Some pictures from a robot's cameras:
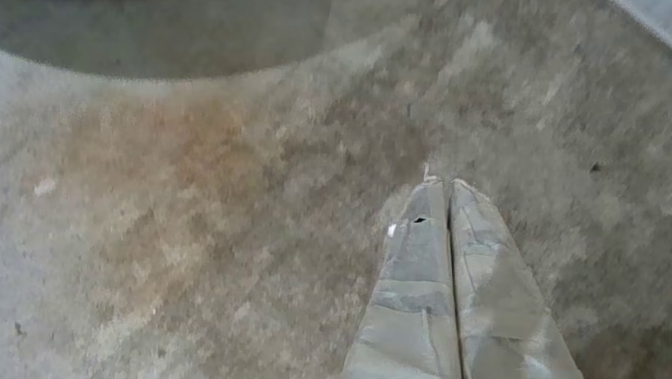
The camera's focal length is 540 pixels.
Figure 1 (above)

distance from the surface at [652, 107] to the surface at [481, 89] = 23 centimeters
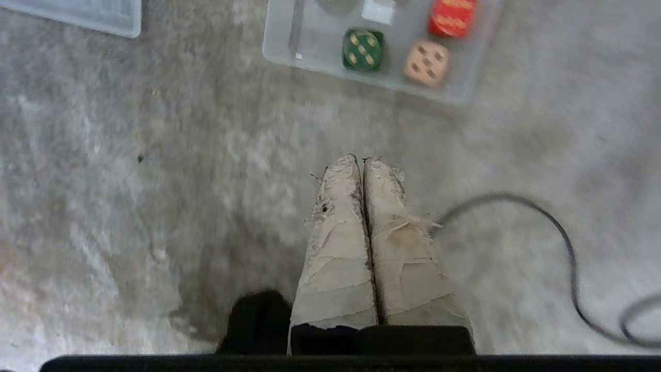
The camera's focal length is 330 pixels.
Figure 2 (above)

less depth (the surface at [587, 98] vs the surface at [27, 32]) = the surface at [587, 98]
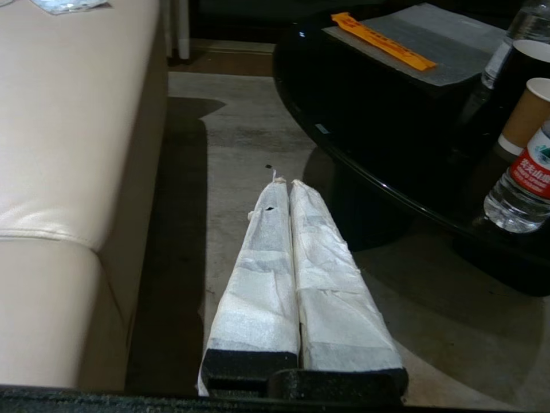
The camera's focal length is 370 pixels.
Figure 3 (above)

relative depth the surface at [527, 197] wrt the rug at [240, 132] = -85 centimeters
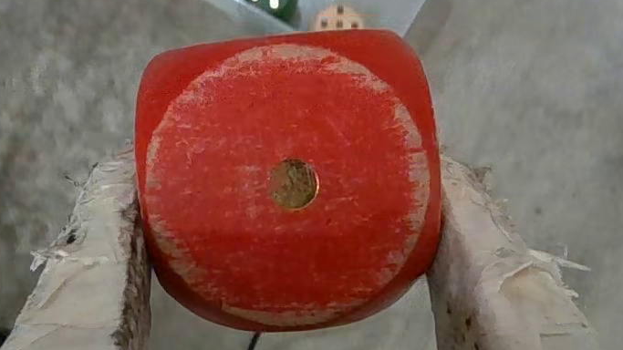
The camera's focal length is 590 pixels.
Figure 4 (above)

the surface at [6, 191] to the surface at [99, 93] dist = 15 centimeters
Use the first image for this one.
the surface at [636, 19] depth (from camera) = 72 centimeters
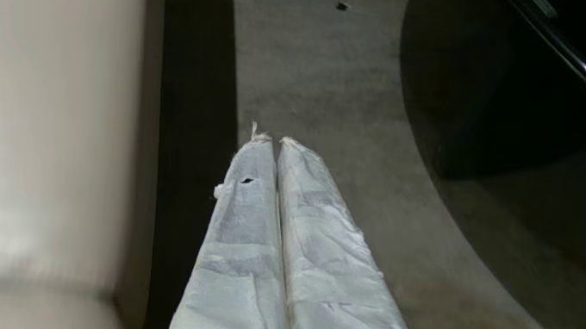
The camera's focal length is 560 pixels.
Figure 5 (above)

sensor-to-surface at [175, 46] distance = 89 centimeters
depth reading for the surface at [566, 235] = 85 centimeters
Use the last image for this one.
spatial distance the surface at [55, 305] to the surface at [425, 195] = 65 centimeters
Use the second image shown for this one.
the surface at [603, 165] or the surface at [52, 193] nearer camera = the surface at [603, 165]
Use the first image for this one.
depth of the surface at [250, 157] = 69 centimeters
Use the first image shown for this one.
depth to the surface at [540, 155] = 67 centimeters
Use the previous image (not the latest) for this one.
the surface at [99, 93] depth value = 63 centimeters
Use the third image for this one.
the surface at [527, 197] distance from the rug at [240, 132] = 97 centimeters
